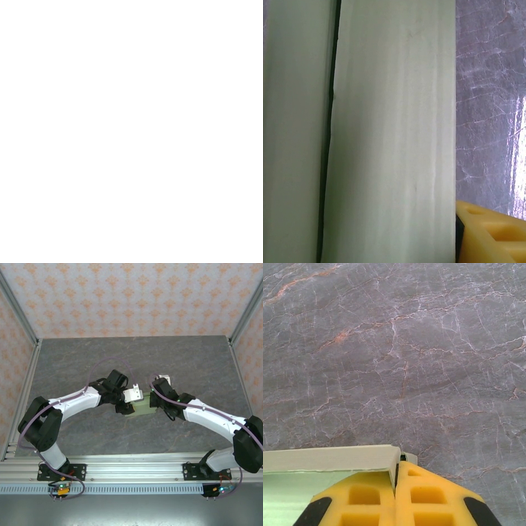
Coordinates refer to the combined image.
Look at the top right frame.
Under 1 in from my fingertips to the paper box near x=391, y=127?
No.
